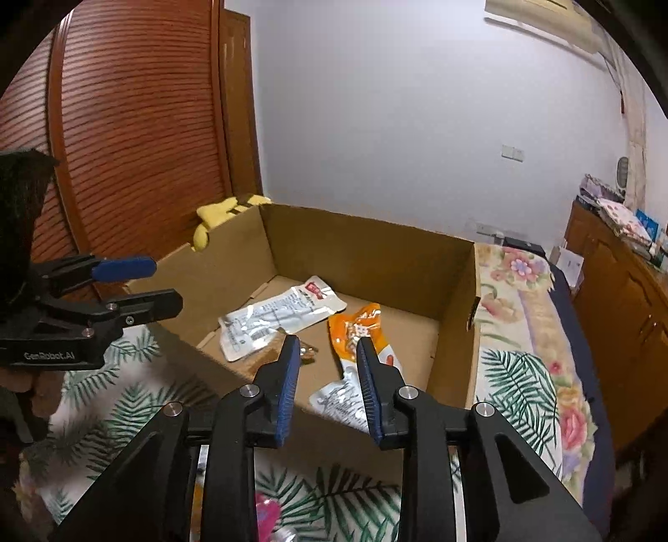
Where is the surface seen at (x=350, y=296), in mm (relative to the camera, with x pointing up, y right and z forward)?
(-29, 35, 379)

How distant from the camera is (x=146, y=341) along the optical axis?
0.30 m

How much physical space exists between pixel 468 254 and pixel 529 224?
186.9cm

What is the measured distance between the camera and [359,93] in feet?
4.75

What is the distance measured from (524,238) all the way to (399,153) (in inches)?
46.22

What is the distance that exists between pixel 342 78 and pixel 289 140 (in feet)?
2.20

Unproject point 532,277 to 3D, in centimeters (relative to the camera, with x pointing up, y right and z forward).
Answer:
(-0.5, 86.2, 82.9)

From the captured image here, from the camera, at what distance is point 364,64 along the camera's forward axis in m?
1.30

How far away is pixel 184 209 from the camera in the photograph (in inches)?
34.19

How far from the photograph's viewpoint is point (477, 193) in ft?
5.08

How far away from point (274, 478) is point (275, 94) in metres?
2.21

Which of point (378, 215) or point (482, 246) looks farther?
point (378, 215)

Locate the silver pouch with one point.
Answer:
(340, 402)

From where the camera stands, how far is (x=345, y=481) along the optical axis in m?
0.17

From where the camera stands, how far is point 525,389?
0.719 feet

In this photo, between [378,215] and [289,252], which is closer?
[289,252]

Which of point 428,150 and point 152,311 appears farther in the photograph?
point 428,150

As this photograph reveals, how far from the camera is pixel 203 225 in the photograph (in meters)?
0.88
